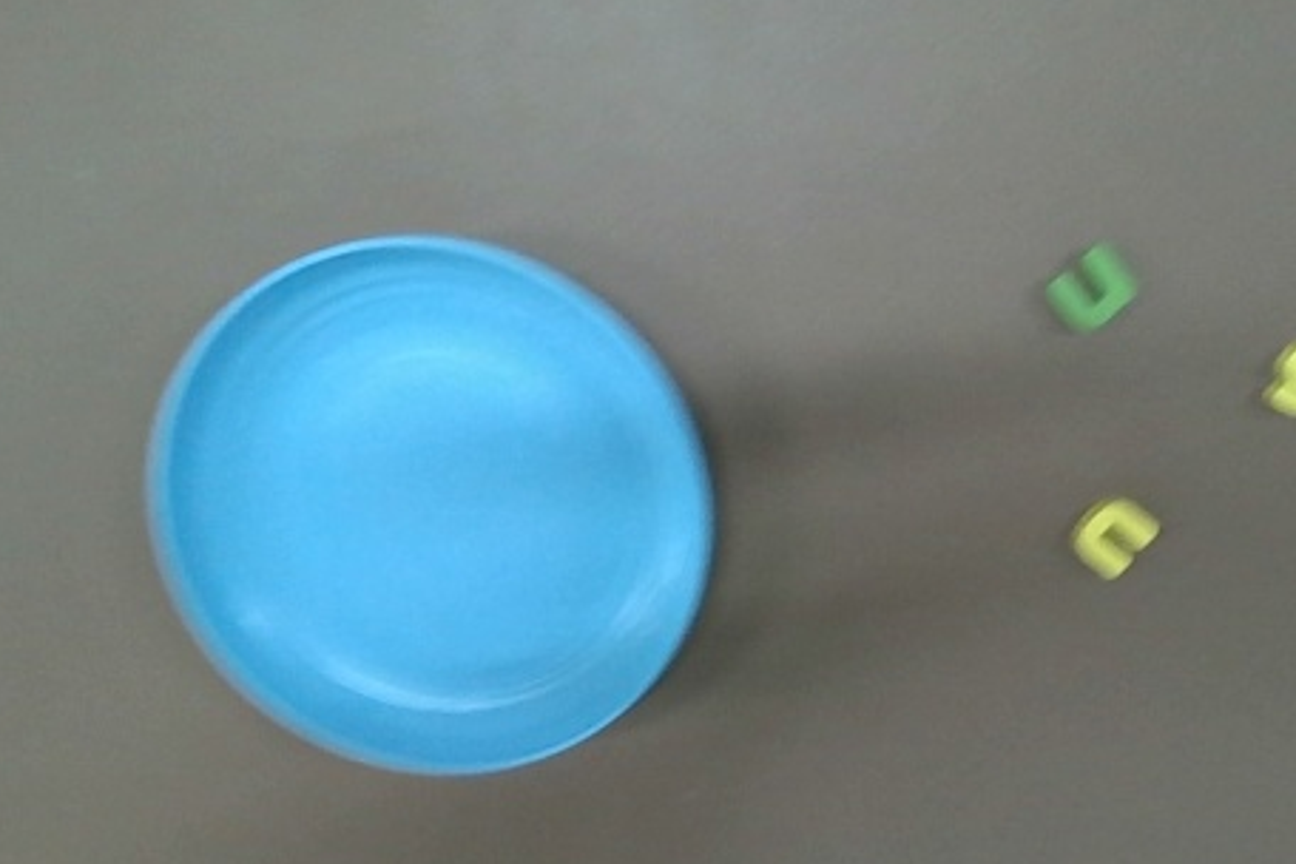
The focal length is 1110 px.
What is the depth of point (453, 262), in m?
0.367
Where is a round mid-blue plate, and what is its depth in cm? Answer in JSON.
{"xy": [433, 495], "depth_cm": 40.7}
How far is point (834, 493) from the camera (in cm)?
41.3
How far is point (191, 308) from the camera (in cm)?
39.1
